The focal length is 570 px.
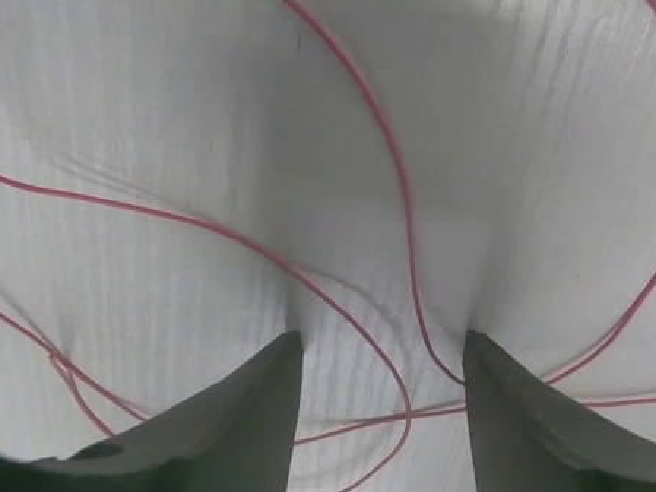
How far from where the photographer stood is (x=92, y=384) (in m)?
0.165

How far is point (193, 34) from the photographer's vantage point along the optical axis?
11.7cm

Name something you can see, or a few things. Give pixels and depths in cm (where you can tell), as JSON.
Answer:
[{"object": "white table", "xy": [206, 105], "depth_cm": 12.3}, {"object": "thin red cable", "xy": [409, 222]}]

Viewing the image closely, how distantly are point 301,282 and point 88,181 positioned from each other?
0.054 meters

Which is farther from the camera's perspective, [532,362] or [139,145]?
[532,362]

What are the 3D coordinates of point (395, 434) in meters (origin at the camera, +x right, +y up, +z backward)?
(0.020, -0.057, -0.167)

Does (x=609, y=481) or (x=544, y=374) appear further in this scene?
(x=544, y=374)

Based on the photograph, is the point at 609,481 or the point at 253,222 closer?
the point at 609,481

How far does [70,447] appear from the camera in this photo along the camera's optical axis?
0.180 meters

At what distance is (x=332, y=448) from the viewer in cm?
17.2

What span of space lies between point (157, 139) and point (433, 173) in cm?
6.1

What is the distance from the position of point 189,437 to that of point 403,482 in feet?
0.379

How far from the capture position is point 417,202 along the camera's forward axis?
0.130 m

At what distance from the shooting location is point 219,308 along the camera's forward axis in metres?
0.149

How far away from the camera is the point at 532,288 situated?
138 millimetres

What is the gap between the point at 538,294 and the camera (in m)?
0.139

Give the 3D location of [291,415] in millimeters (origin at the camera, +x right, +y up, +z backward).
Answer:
(-9, -41, -136)

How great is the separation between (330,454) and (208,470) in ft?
0.350
